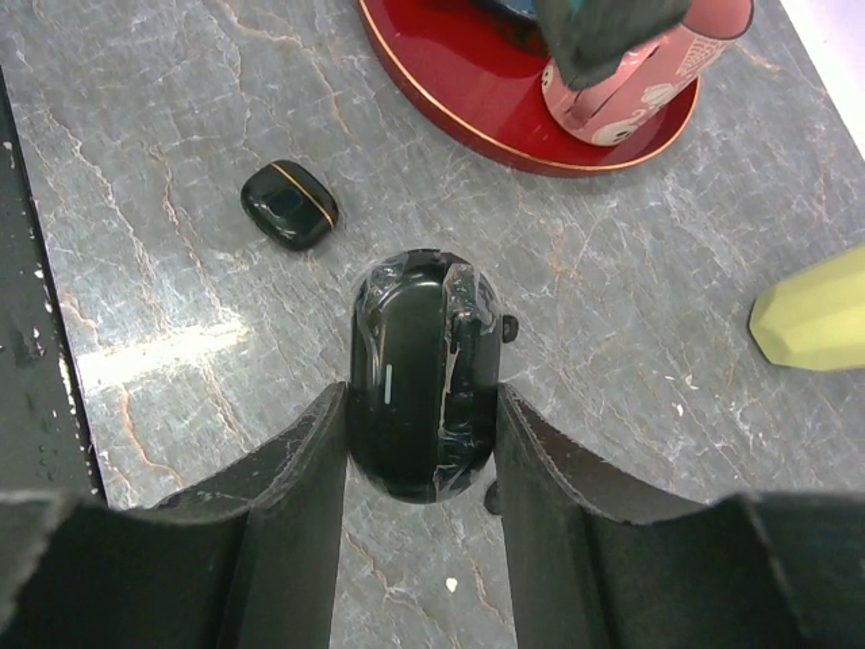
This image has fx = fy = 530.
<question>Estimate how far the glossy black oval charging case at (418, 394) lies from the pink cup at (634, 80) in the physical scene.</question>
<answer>30 cm</answer>
